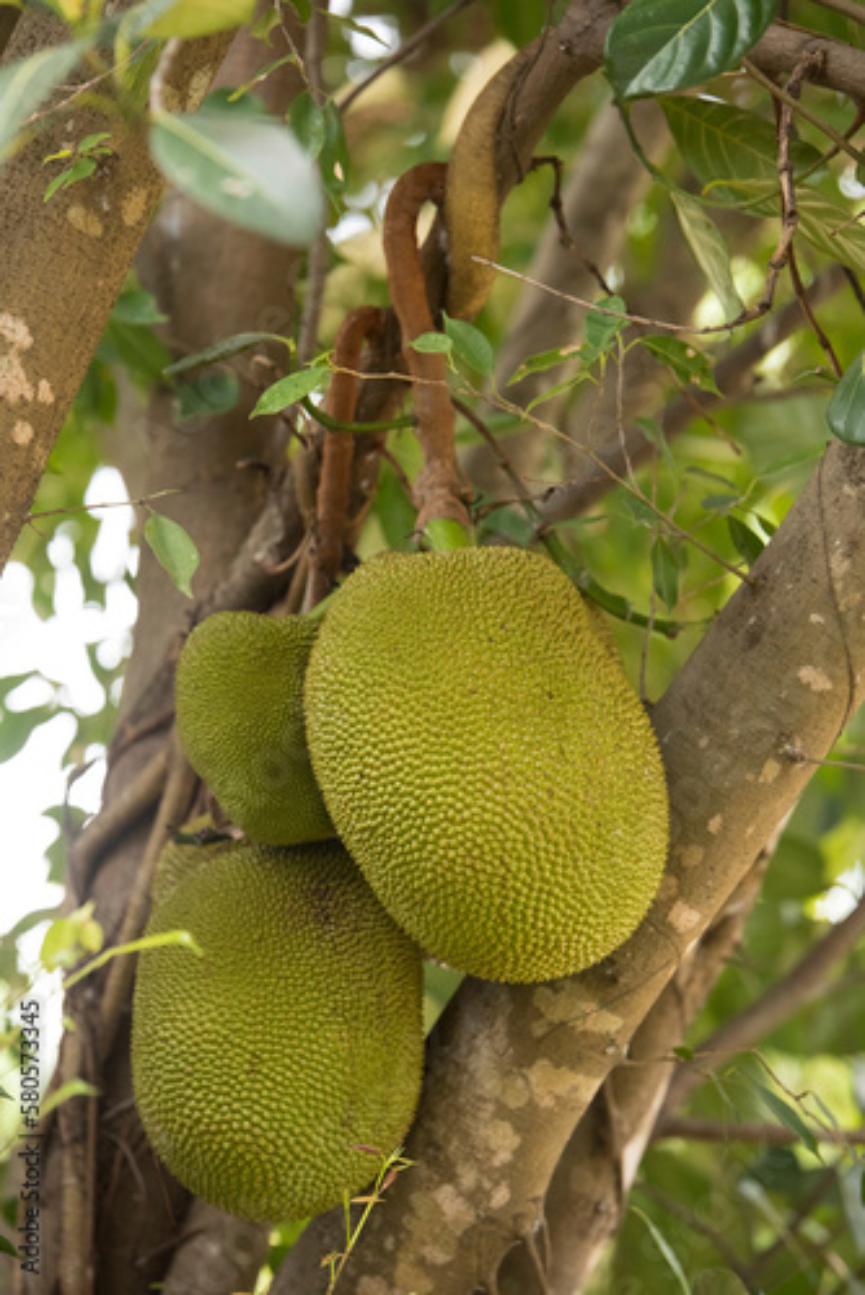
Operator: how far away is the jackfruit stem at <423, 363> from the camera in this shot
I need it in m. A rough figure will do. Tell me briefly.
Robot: From where the picture was taken, the jackfruit stem at <423, 363> is about 1.7 metres away.
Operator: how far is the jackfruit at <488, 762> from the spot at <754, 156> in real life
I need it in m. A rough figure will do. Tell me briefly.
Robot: Straight-line distance, the spot at <754, 156> to the jackfruit at <488, 762>: 0.6 metres.
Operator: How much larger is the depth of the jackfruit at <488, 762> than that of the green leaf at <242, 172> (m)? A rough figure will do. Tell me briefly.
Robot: The range offset of the jackfruit at <488, 762> beyond the green leaf at <242, 172> is 0.4 metres.
